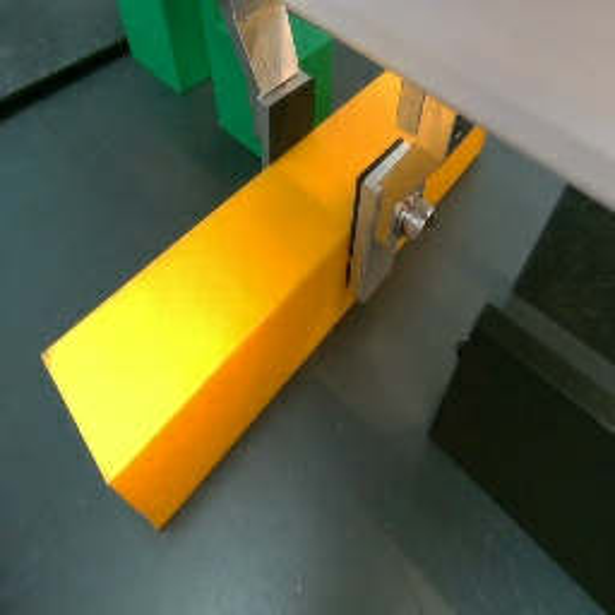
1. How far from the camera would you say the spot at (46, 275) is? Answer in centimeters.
Around 16.7 centimeters.
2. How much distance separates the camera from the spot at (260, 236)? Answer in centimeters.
Around 11.7 centimeters.
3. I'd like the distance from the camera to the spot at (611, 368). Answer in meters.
Around 0.129 meters.
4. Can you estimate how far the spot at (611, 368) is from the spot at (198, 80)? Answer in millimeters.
Around 243 millimeters.
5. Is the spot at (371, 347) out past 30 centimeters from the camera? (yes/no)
No.
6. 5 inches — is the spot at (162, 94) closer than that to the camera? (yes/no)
No.
